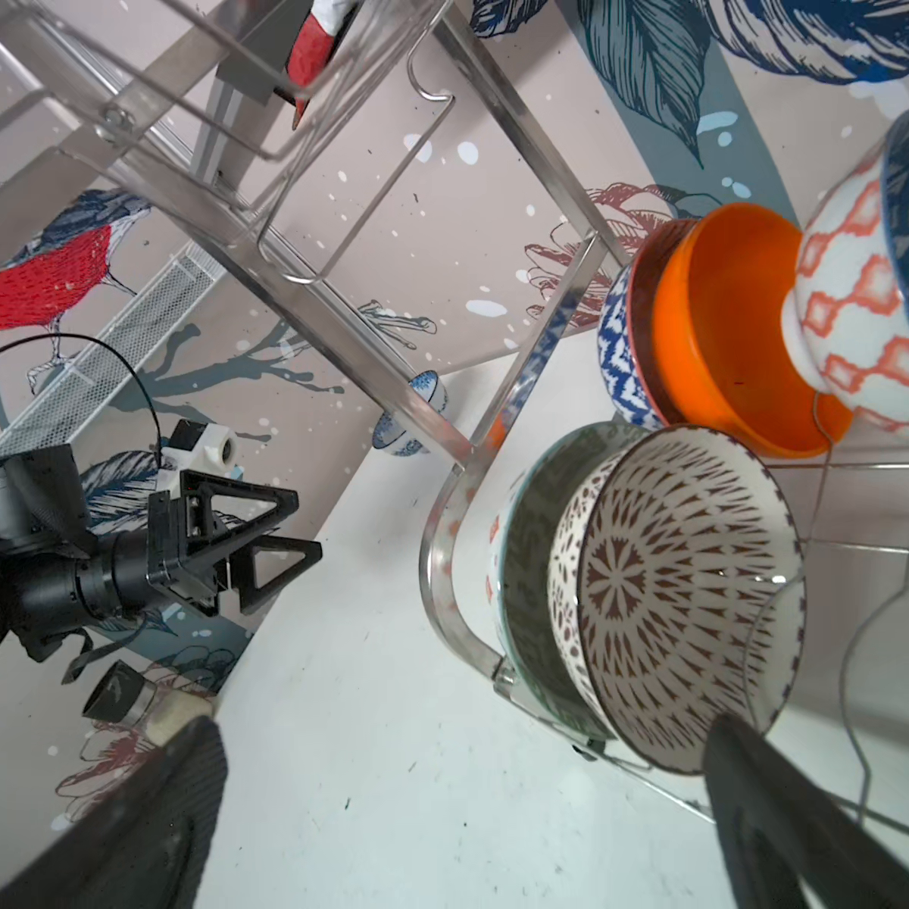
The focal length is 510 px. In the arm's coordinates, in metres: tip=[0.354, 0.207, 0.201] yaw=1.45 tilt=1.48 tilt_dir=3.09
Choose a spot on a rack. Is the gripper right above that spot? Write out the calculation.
Rack: at (121, 146)
Going straight down, the gripper lands: below the image
Error right in the image ≈ -0.036 m
Error up in the image ≈ 0.137 m
Image right, in the arm's axes = (cos(yaw), sin(yaw)) = (cos(1.45), sin(1.45)) = (0.121, 0.993)
Image up, in the arm's axes = (-sin(yaw), cos(yaw)) = (-0.993, 0.121)
Move = error right × image right + error up × image up = -0.036 × (0.121, 0.993) + 0.137 × (-0.993, 0.121) = (-0.140, -0.019) m
Goal = tip + move = (0.354, 0.207) + (-0.140, -0.019) = (0.214, 0.188) m
Distance to move = √((-0.140)² + (-0.019)²) = 0.141 m
Lined up (within 0.02 m)? 0.141 ≥ 0.02, so no
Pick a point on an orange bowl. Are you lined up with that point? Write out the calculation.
Orange bowl: at (712, 260)
Going straight down, the gripper lands: below the image
Error right in the image ≈ 0.112 m
Error up in the image ≈ 0.193 m
Image right, in the arm's axes = (cos(yaw), sin(yaw)) = (cos(1.45), sin(1.45)) = (0.121, 0.993)
Image up, in the arm's axes = (-sin(yaw), cos(yaw)) = (-0.993, 0.121)
Move = error right × image right + error up × image up = 0.112 × (0.121, 0.993) + 0.193 × (-0.993, 0.121) = (-0.178, 0.135) m
Goal = tip + move = (0.354, 0.207) + (-0.178, 0.135) = (0.176, 0.342) m
Distance to move = √((-0.178)² + 0.135²) = 0.223 m
Lined up (within 0.02 m)? 0.223 ≥ 0.02, so no
